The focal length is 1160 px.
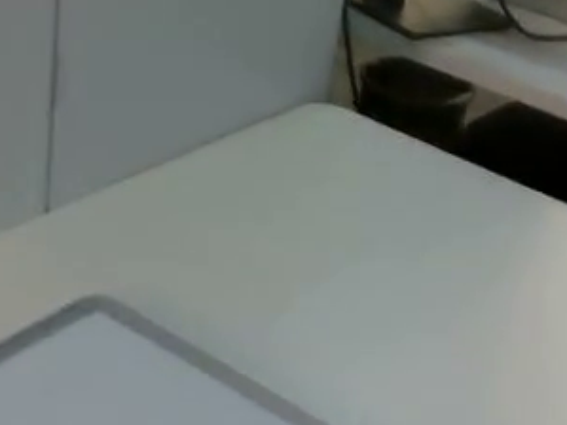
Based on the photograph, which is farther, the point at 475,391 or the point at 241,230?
the point at 241,230

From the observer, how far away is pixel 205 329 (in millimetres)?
815

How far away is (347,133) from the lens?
3.752 feet

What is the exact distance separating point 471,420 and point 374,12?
79.4 cm

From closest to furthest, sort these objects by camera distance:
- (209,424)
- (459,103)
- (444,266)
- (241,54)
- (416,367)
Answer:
(209,424), (416,367), (444,266), (241,54), (459,103)

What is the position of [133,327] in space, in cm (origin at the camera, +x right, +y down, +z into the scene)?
(-10.3, 7.9, 79.6)

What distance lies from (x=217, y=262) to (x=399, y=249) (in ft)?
0.518

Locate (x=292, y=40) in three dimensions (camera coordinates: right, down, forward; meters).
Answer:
(0.009, -0.171, 1.161)

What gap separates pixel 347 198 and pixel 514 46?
0.524m

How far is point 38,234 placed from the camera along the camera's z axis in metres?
0.892

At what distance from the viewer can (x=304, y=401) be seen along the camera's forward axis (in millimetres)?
762

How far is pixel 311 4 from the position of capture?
116.8 centimetres

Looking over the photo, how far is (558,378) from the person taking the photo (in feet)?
2.726

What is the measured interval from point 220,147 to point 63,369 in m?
0.379

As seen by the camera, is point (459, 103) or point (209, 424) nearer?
point (209, 424)

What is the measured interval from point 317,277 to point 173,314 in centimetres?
13.0

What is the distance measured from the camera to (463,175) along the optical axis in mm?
1095

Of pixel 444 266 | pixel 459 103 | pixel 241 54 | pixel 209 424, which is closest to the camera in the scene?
pixel 209 424

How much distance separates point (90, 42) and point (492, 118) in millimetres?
995

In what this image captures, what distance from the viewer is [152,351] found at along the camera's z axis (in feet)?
2.542

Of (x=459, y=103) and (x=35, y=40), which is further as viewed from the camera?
(x=459, y=103)

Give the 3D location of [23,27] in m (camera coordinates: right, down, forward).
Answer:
(-0.183, -0.130, 0.811)

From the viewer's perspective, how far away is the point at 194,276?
0.874 meters
